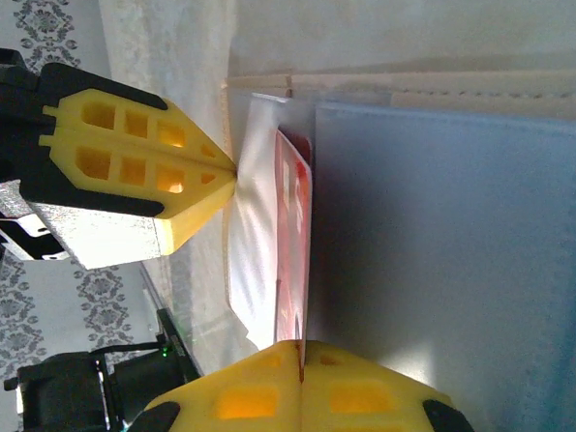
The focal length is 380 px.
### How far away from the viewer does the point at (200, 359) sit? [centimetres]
32.0 centimetres

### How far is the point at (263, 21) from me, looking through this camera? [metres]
0.120 metres

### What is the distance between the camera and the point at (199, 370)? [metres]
0.332 metres

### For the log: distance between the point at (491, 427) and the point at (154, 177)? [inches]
4.5 inches

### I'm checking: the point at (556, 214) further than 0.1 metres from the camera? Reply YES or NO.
NO

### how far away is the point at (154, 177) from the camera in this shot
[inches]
5.0 inches

